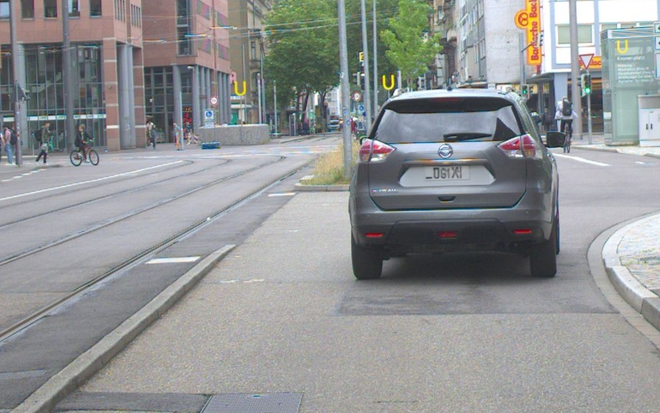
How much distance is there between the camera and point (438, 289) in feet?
58.3

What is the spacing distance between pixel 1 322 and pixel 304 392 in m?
4.66

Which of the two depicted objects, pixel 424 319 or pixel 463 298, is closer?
pixel 424 319

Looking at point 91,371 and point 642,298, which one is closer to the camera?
point 91,371

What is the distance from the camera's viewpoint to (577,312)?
15.7 meters

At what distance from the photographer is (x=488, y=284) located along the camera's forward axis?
58.6 feet

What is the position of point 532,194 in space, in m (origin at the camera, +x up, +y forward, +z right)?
(0.10, 17.26, 1.68)

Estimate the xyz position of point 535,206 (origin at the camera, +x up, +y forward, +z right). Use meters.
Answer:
(0.00, 17.29, 1.71)

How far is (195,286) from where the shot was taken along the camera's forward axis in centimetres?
1753

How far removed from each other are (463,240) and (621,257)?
12.7 feet

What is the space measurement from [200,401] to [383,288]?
6.76 metres

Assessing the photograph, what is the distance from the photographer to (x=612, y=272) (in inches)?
762

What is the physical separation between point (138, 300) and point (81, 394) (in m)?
5.49

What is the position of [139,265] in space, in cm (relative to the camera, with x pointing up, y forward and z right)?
(-58, 2085, -190)

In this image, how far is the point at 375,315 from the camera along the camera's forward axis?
15688 mm

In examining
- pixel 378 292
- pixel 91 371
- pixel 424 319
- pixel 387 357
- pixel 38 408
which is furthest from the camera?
pixel 378 292

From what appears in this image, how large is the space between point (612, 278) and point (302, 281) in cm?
279

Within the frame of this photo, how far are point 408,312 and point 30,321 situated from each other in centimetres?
284

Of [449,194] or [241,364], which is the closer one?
[241,364]

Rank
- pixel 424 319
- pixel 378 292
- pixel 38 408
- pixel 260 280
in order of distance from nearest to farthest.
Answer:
1. pixel 38 408
2. pixel 424 319
3. pixel 378 292
4. pixel 260 280

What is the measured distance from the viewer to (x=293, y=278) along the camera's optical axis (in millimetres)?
19015

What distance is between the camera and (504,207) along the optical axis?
17.3 meters

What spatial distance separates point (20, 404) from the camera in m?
10.6
